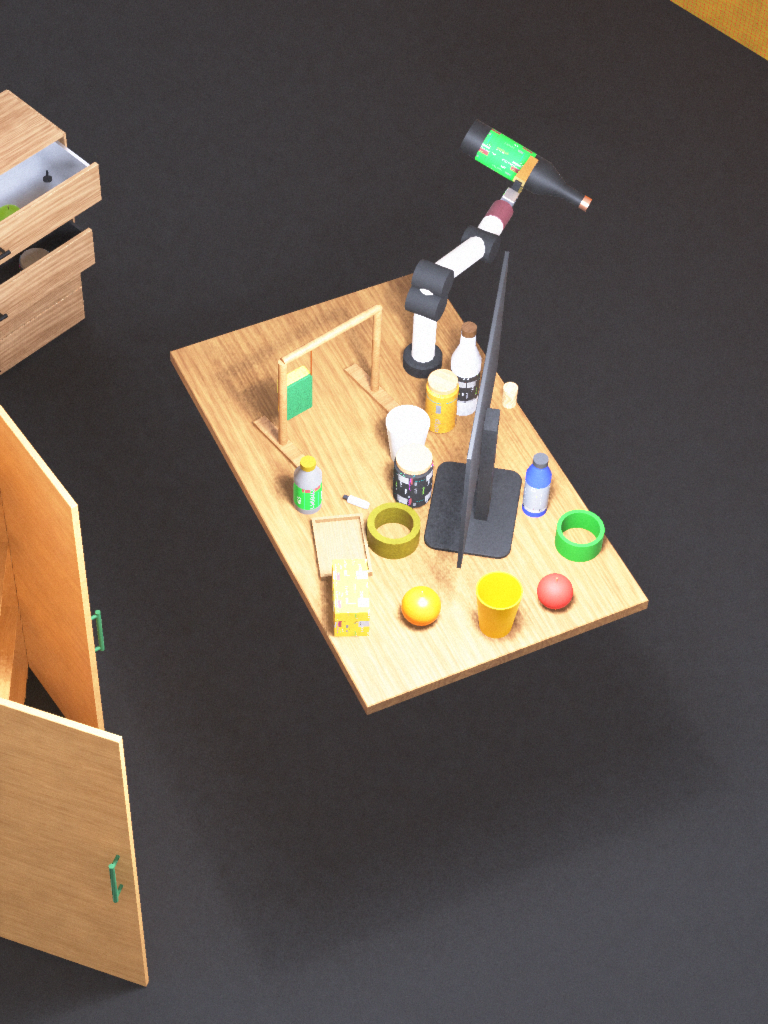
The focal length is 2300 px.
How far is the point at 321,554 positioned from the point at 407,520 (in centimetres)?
18.1

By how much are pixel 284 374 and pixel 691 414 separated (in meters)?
1.745

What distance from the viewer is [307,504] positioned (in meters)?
4.473

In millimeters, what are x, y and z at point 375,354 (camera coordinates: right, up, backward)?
(-17, 314, -4596)

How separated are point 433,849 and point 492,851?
0.130m

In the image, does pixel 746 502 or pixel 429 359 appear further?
pixel 746 502

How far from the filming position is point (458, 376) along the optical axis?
4.580 m

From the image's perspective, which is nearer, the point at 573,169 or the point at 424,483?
the point at 424,483

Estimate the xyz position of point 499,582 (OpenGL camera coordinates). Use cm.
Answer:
(21.6, -13.2, -430.4)

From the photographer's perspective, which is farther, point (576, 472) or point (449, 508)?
point (576, 472)

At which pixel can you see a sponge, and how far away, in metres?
(298,392), 4.513 metres

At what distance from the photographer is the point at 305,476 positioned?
4.421m

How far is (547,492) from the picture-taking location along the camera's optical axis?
4.462 meters

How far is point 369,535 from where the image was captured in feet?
14.525

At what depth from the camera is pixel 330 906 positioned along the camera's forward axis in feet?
16.311

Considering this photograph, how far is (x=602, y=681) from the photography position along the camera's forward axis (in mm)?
5355

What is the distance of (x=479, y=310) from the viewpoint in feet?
19.929

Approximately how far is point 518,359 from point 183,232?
39.05 inches
